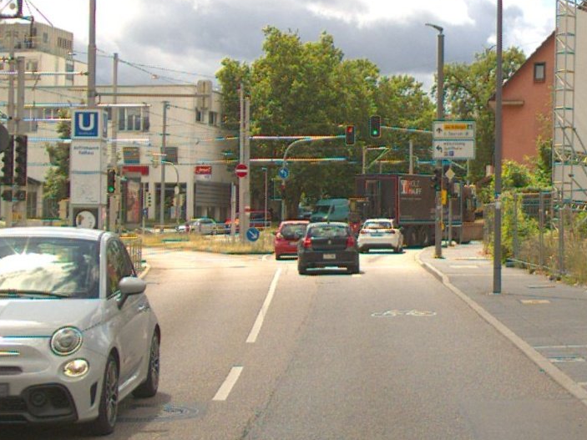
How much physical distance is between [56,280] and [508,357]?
5419 millimetres

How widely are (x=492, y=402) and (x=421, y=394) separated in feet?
2.94

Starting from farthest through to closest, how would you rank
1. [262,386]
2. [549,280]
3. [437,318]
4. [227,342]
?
[549,280], [437,318], [227,342], [262,386]

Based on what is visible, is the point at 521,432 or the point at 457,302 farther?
the point at 457,302

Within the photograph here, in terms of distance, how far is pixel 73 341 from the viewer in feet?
33.1

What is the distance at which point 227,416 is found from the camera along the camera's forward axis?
11.4 m

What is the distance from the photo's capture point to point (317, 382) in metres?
13.7

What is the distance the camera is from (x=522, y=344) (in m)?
16.7

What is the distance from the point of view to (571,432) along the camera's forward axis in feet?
32.2

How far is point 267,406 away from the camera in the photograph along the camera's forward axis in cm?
1208

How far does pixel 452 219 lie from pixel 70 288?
5585cm

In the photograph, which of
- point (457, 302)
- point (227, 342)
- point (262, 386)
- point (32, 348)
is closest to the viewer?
point (32, 348)

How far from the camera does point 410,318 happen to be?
22164 millimetres

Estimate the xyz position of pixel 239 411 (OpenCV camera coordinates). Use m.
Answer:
(-0.47, 1.58, 11.75)

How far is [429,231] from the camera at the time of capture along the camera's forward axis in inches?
2841

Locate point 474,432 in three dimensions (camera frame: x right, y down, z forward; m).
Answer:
(1.35, 1.51, 9.96)

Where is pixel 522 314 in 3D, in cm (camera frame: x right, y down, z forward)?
(379, 149, 2217)

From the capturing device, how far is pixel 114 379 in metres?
10.2

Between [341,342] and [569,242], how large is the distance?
18.2 m

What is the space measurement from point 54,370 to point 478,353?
24.1 ft

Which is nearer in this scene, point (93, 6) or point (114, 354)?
point (114, 354)

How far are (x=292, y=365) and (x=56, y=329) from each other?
6190 mm

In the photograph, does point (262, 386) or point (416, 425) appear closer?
point (416, 425)
